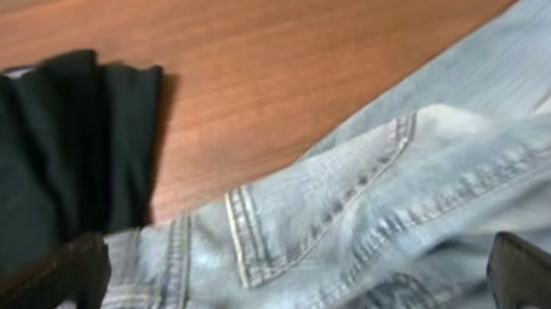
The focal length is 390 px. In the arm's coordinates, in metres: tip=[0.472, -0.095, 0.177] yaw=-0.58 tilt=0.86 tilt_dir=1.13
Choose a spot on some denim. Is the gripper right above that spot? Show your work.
Denim: at (310, 236)
Going straight down, the gripper lands at: (344, 266)
Gap right in the image ≈ -0.018 m
Gap up in the image ≈ 0.017 m
Image right, in the arm's axes = (cos(yaw), sin(yaw)) = (cos(-0.58), sin(-0.58)) = (0.836, -0.548)
Image up, in the arm's axes = (-sin(yaw), cos(yaw)) = (0.548, 0.836)
Move = gap right · image right + gap up · image up = -0.018 · (0.836, -0.548) + 0.017 · (0.548, 0.836) = (-0.006, 0.024) m
New position = tip + move = (0.472, -0.095) + (-0.006, 0.024) = (0.466, -0.071) m
Distance to move = √((-0.006)² + 0.024²) = 0.025 m
Lined up (within 0.02 m)? 0.025 ≥ 0.02, so no
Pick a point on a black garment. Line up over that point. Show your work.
Black garment: at (33, 166)
Going straight down, the gripper lands at: (344, 266)
Gap right in the image ≈ -0.208 m
Gap up in the image ≈ 0.061 m
Image right, in the arm's axes = (cos(yaw), sin(yaw)) = (cos(-0.58), sin(-0.58)) = (0.836, -0.548)
Image up, in the arm's axes = (-sin(yaw), cos(yaw)) = (0.548, 0.836)
Move = gap right · image right + gap up · image up = -0.208 · (0.836, -0.548) + 0.061 · (0.548, 0.836) = (-0.140, 0.165) m
New position = tip + move = (0.472, -0.095) + (-0.140, 0.165) = (0.332, 0.070) m
Distance to move = √((-0.140)² + 0.165²) = 0.216 m
Lined up already (within 0.02 m)? 0.216 ≥ 0.02, so no
